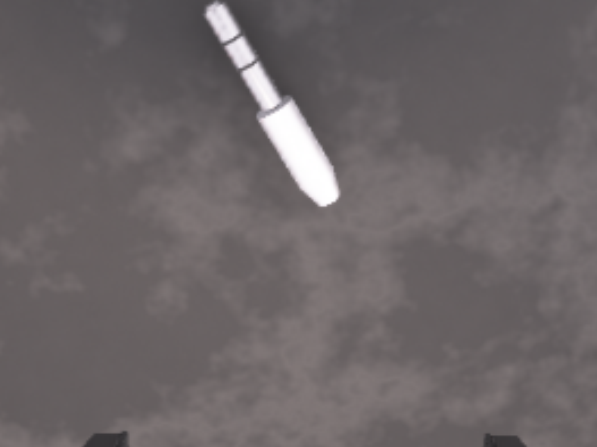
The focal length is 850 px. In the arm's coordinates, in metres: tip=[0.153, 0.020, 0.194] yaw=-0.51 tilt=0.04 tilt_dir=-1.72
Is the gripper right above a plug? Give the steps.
Plug: pixel (275, 110)
Where the gripper would land: (302, 144)
Gap right in the image ~ -0.007 m
Gap up in the image ~ 0.008 m
Image right, in the arm's axes = (cos(yaw), sin(yaw)) = (cos(-0.51), sin(-0.51)) = (0.873, -0.488)
Image up, in the arm's axes = (-sin(yaw), cos(yaw)) = (0.488, 0.873)
Move = gap right * image right + gap up * image up = -0.007 * (0.873, -0.488) + 0.008 * (0.488, 0.873) = (-0.002, 0.010) m
New position = tip + move = (0.153, 0.020) + (-0.002, 0.010) = (0.151, 0.030) m
Distance to move = sqrt((-0.002)**2 + 0.010**2) = 0.010 m
Lined up (within 0.02 m)? 0.010 < 0.02, so yes
